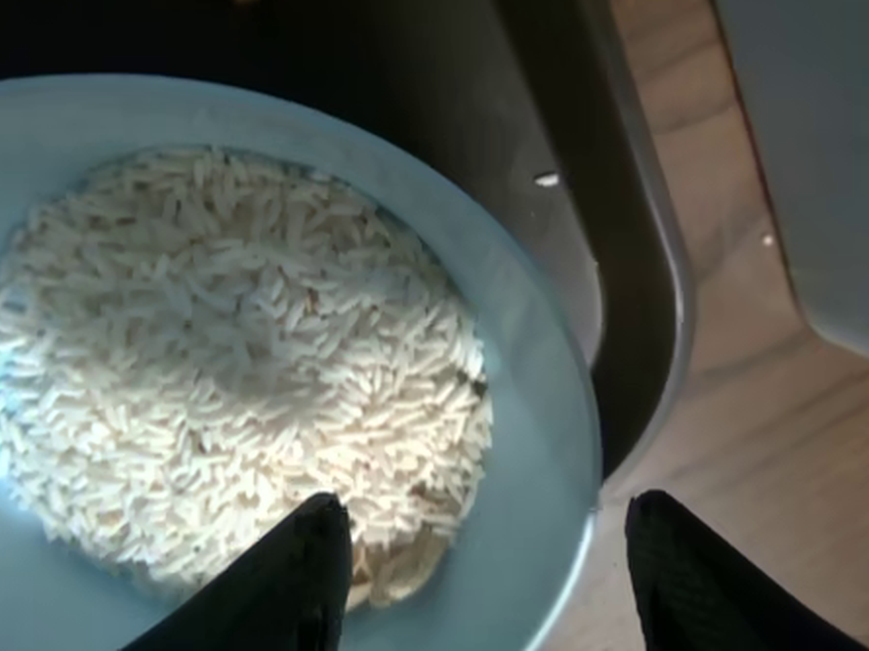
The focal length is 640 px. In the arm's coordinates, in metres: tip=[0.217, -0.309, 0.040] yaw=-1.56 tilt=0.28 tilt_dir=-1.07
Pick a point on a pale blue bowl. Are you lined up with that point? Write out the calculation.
Pale blue bowl: at (526, 407)
Where the gripper would land: (441, 431)
Error right in the image ~ 0.013 m
Error up in the image ~ 0.010 m
Image right, in the arm's axes = (cos(yaw), sin(yaw)) = (cos(-1.56), sin(-1.56)) = (0.011, -1.000)
Image up, in the arm's axes = (-sin(yaw), cos(yaw)) = (1.000, 0.011)
Move = error right * image right + error up * image up = 0.013 * (0.011, -1.000) + 0.010 * (1.000, 0.011) = (0.010, -0.013) m
New position = tip + move = (0.217, -0.309) + (0.010, -0.013) = (0.227, -0.322) m
Distance to move = sqrt(0.010**2 + (-0.013)**2) = 0.016 m
Lined up (within 0.02 m)? 0.016 < 0.02, so yes
